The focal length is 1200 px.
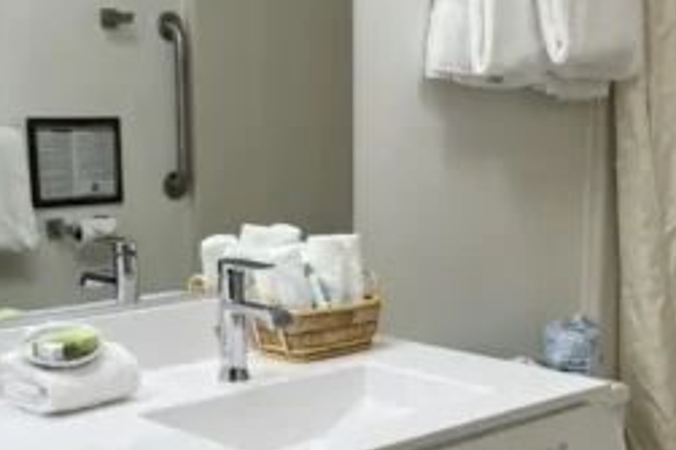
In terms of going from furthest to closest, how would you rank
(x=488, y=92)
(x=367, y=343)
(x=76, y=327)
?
1. (x=488, y=92)
2. (x=367, y=343)
3. (x=76, y=327)

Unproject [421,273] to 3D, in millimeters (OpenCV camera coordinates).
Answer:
(156, 91, 2245)

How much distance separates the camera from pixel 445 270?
7.49 ft

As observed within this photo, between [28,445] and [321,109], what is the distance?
2.90 ft

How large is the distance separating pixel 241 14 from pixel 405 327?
65cm

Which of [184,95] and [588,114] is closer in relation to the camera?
[184,95]

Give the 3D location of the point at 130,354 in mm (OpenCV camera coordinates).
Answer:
(-312, 195, 1801)

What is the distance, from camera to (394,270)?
2209mm

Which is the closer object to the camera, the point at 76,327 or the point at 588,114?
the point at 76,327

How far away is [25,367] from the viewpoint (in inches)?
63.6

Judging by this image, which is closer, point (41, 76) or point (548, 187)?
point (41, 76)

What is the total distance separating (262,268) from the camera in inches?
72.4

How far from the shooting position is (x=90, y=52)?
181 cm

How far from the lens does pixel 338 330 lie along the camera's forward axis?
1903 mm

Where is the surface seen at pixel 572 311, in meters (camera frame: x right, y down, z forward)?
(0.49, 0.18, 2.52)

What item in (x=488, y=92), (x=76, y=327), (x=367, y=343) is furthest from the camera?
(x=488, y=92)

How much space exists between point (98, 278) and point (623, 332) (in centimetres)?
119

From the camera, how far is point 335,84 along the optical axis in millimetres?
2133

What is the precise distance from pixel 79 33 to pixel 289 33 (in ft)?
1.37

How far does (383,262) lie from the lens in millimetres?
2193

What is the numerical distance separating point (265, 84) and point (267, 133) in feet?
0.26

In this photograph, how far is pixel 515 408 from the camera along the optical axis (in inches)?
63.1

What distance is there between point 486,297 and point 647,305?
361 millimetres
